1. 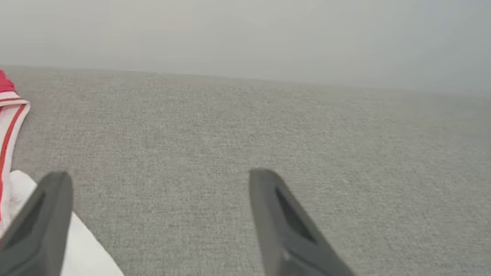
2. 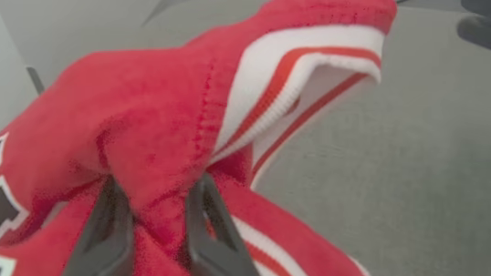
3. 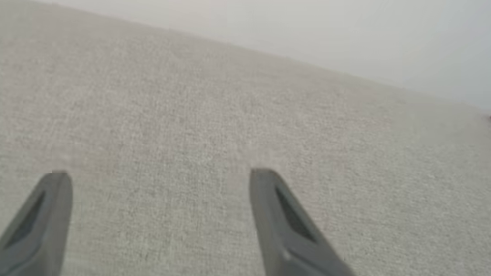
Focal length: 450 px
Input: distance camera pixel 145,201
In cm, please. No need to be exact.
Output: Around 25 centimeters.
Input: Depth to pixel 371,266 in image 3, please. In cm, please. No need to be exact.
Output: Around 26 centimeters.
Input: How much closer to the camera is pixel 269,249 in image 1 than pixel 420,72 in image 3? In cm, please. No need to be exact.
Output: 57 centimeters.
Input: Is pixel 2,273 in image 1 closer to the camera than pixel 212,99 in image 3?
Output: Yes.
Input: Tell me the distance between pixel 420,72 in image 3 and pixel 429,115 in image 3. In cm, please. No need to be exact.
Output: Around 28 centimeters.
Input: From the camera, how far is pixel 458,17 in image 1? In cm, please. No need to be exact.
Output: Around 64 centimeters.
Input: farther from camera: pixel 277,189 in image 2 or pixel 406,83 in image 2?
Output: Pixel 406,83 in image 2.
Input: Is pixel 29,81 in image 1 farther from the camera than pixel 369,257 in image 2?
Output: Yes.
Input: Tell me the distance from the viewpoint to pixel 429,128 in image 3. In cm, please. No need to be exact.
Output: Around 38 centimeters.
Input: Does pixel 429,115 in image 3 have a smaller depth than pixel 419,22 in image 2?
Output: Yes.
